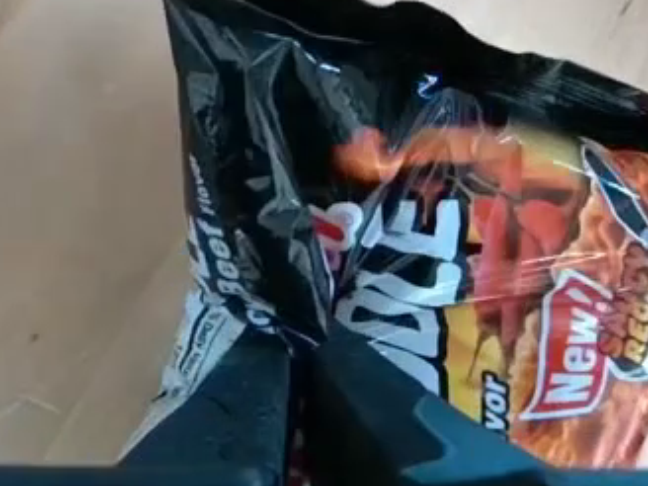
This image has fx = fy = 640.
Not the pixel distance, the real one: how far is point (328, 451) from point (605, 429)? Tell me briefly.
Straight-line distance, point (328, 451) to point (605, 429): 2.9 in.
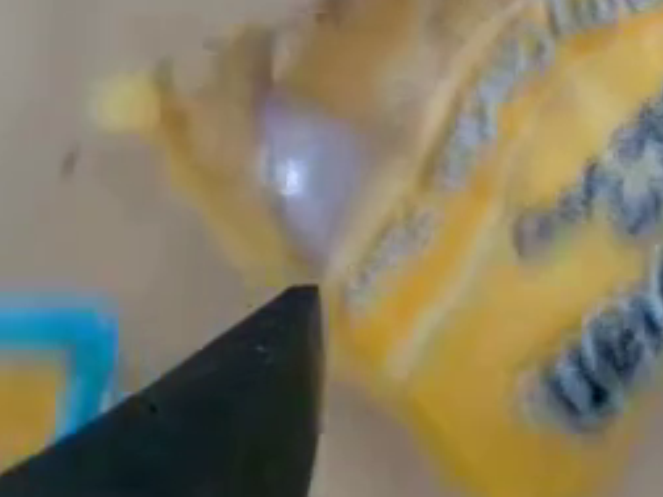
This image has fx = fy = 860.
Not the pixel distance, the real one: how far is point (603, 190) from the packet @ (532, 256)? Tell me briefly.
Straight-line distance, point (603, 190) to the packet @ (532, 256): 0.7 in.
